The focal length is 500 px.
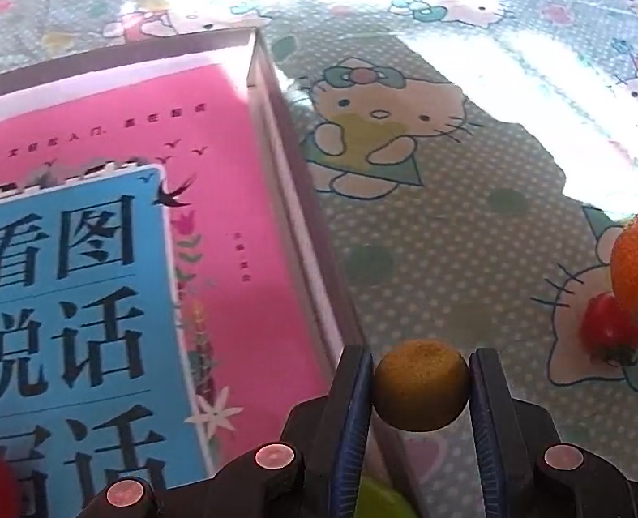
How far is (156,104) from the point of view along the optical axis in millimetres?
244

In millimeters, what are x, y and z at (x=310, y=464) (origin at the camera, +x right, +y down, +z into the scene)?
(-3, 35, 82)

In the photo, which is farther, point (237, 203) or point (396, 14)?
point (396, 14)

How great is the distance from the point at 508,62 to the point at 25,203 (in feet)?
0.995

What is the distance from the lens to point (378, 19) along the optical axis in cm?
32.4

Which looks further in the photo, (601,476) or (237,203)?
(237,203)

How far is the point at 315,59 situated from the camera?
28.6cm

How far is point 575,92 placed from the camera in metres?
0.286

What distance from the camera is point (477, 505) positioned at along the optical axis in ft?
0.513

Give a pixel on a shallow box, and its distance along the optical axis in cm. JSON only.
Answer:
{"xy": [274, 116], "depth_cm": 21.6}

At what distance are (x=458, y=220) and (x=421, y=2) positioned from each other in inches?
8.41

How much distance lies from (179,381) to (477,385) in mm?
112

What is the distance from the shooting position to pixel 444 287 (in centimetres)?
20.4

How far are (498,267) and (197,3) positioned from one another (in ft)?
0.927

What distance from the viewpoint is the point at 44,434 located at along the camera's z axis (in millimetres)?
158

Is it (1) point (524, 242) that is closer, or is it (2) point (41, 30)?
(1) point (524, 242)

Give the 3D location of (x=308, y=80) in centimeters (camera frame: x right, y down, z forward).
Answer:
(-0.9, -10.0, 27.3)

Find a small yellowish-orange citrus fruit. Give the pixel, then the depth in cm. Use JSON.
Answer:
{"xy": [420, 385], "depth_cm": 10.7}

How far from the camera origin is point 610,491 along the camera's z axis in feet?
0.202

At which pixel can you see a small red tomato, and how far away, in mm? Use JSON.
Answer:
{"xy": [606, 327], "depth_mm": 181}
